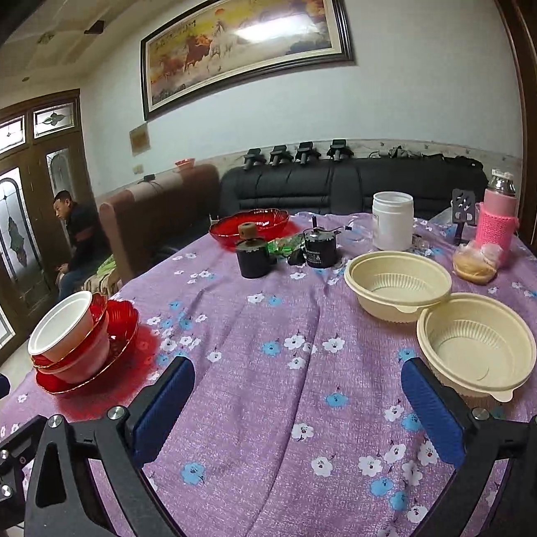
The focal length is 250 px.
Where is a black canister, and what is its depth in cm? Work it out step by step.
Position in the image: (320, 250)
Edge pixels: (304, 243), (336, 241)
Apparent size = √((336 - 304)² + (243 - 241)²) = 32 px
True size ≈ 5.8 cm
Distance = focal length · true size / apparent size = 250 · 5.8 / 32 = 45.3 cm
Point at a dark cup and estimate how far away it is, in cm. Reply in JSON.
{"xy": [254, 258], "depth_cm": 44.1}
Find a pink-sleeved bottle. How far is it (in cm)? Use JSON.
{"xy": [497, 223], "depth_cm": 34.1}
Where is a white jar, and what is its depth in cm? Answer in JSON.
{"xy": [393, 227], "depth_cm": 45.8}
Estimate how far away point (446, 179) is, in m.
1.21
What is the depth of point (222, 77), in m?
1.40
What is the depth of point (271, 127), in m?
1.56
